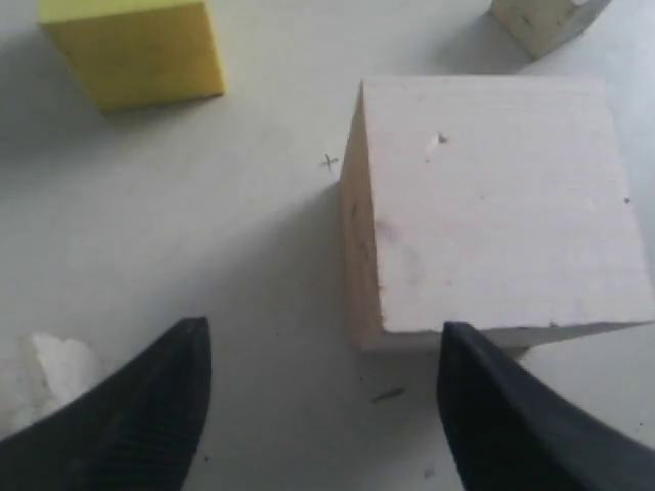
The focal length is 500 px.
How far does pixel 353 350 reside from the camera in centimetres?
21.6

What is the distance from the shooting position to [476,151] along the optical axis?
15.1 cm

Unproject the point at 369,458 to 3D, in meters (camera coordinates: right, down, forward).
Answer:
(0.018, 0.095, 0.204)

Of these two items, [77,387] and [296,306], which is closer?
[77,387]

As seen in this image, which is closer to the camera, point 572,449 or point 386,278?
point 572,449

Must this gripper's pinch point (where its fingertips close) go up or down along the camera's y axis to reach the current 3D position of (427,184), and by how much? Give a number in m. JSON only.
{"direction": "up", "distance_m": 0.043}

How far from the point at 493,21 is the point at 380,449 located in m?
0.222

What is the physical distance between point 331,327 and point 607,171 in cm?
12.2

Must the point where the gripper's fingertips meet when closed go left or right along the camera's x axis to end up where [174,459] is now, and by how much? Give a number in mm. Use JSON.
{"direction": "left", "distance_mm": 30}

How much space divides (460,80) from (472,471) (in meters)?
0.112

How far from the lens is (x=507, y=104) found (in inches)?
6.16

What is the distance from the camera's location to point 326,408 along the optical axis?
20.8cm

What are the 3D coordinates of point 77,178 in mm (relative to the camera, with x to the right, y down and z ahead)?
(-113, -20, 230)

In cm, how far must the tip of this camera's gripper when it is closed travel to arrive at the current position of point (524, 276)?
6.0

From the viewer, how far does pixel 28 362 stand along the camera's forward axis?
0.524 feet

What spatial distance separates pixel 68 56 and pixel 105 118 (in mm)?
43

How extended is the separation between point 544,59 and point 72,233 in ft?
0.820

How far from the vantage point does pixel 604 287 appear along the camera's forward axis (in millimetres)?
141

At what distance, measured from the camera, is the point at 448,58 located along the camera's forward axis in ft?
0.870

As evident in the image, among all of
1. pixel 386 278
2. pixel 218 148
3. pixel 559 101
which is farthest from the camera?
pixel 218 148

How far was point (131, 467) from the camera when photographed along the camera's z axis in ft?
0.243

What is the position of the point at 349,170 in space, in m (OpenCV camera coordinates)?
(0.009, -0.020, 0.195)

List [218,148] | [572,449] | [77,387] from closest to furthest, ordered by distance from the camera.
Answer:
[572,449] < [77,387] < [218,148]

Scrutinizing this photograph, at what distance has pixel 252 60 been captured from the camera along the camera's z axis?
25.6cm

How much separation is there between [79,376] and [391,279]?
4.95 inches

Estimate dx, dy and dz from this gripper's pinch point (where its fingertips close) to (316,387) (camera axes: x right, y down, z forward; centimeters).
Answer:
(-0.5, 3.7, 9.1)
